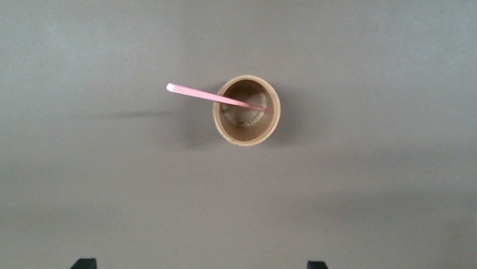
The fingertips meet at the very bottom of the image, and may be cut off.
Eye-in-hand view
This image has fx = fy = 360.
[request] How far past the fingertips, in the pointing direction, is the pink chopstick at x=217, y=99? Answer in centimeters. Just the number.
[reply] 27
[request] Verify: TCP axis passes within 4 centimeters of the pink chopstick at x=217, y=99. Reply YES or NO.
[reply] NO
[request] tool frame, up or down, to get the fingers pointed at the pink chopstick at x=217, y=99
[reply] up
